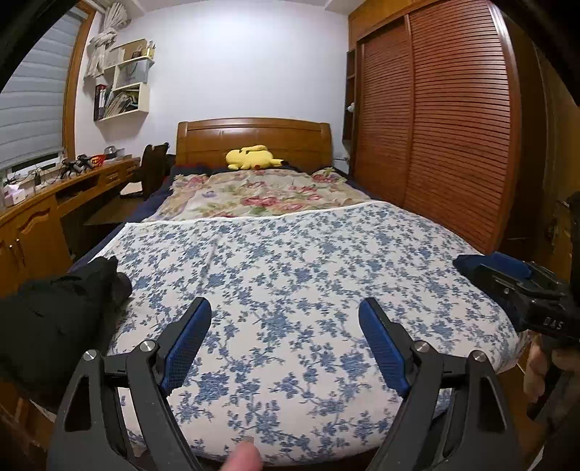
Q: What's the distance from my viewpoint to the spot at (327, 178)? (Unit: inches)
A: 69.6in
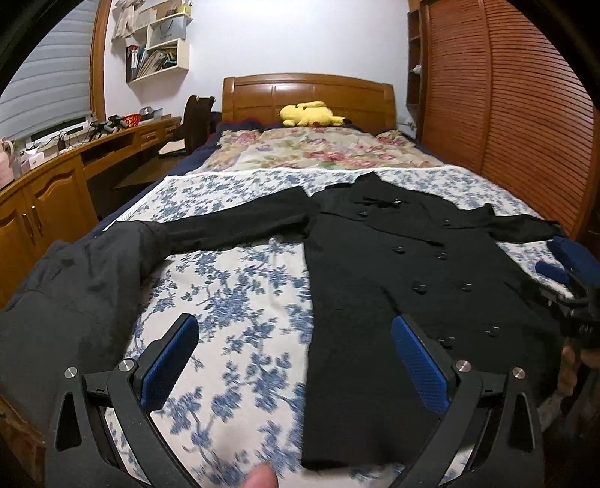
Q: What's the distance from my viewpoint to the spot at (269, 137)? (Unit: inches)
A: 52.7in
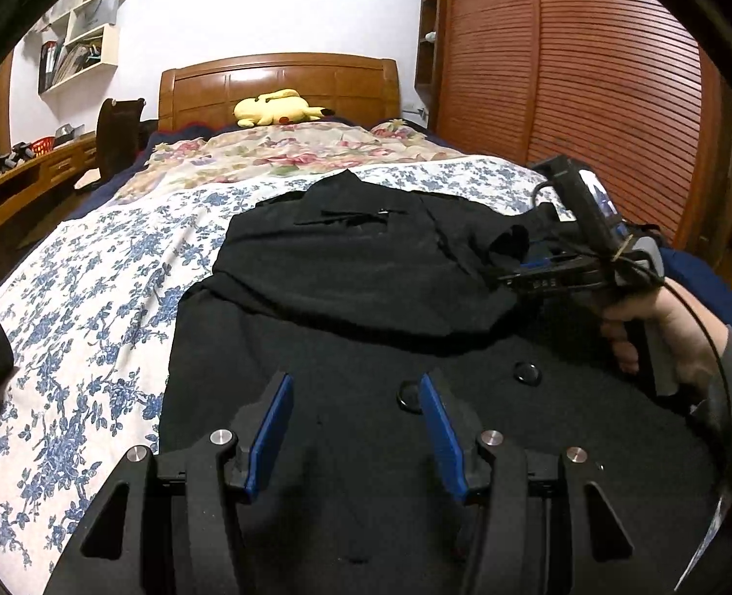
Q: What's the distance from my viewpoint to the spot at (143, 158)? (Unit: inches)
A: 38.9in
